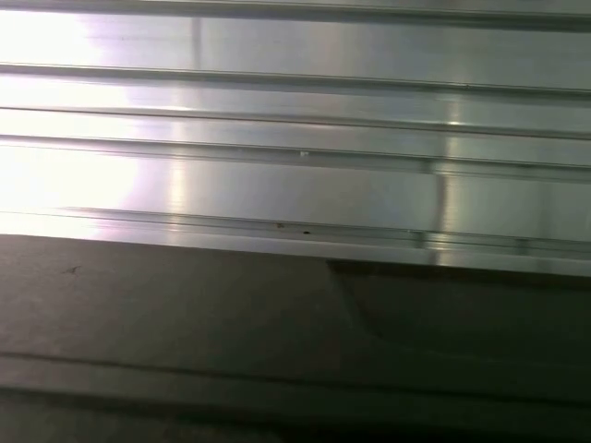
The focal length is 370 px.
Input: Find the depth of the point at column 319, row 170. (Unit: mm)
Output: 212
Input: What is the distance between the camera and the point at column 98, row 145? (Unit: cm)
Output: 21.5
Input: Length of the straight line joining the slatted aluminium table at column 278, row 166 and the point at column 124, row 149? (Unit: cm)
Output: 9.1
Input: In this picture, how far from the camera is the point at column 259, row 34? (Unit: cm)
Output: 19.8
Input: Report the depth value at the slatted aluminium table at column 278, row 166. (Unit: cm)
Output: 21.2
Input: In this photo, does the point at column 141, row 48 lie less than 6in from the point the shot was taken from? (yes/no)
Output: no
